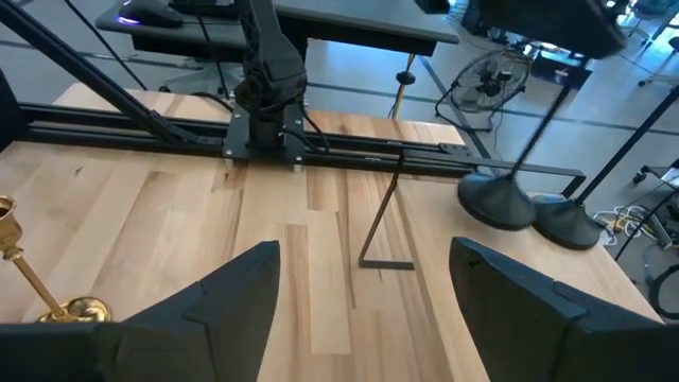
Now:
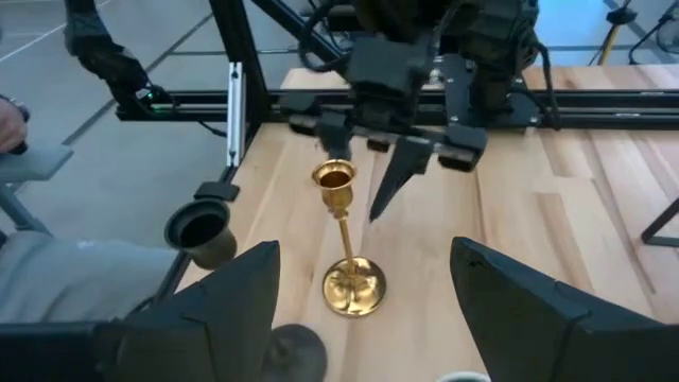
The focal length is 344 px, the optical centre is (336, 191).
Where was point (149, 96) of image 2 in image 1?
out of view
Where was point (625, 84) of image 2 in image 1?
[383, 133]
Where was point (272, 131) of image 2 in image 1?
[28, 151]
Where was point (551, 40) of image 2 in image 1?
[383, 87]
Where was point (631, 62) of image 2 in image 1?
[437, 113]
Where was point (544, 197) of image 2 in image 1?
[293, 228]
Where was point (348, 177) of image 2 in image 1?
[7, 210]
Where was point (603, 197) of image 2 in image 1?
[340, 228]
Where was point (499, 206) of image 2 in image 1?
[252, 236]
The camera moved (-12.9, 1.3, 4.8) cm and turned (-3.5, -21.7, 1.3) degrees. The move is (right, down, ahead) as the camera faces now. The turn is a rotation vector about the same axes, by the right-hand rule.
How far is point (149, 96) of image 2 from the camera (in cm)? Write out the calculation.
In image 1: out of view, so can't triangulate
Estimated depth ≈ 60.3 cm
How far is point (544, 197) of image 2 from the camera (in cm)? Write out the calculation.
In image 1: (293, 228)
Lens distortion: small
Without the rotation = (293, 228) rotated by (3.5, 21.7, -1.3) degrees = (426, 207)
Disparity in x = 426 - 544 = -118 px
Pixels from centre = 426 - 336 = 90 px
Depth = (focal length × move right - pixels from centre × move ahead) / disparity = (344 × (-12.9) - 90 × 4.8) / (-118) = (-4437.6 - 432) / (-118) = -4869.6 / (-118) = 41.3 cm
